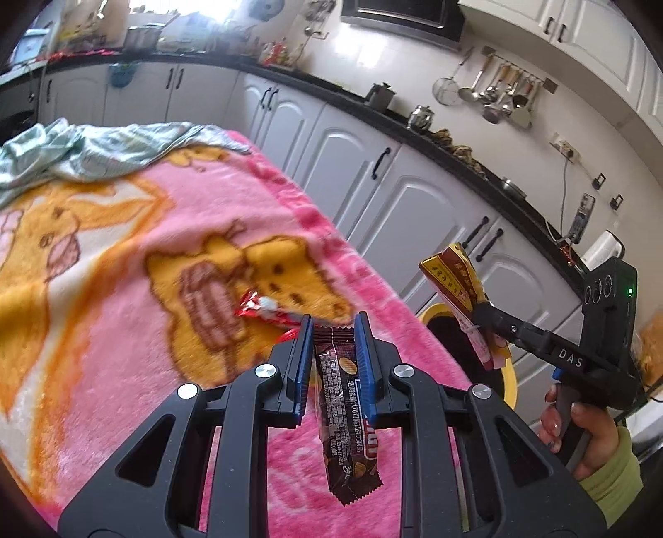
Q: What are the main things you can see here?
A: There is a pink patterned blanket, a pale checked cloth, snack wrappers, black grippers, a person's hand, white cabinets, a dark countertop and hanging kitchen utensils.
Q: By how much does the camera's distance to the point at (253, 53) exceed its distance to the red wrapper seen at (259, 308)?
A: 46.9 in
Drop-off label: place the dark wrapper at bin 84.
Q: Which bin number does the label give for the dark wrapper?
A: The label gives bin 84.
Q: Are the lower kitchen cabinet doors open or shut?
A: The lower cabinet doors are shut.
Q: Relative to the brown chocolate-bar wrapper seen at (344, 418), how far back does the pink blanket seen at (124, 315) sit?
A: 3.1 in
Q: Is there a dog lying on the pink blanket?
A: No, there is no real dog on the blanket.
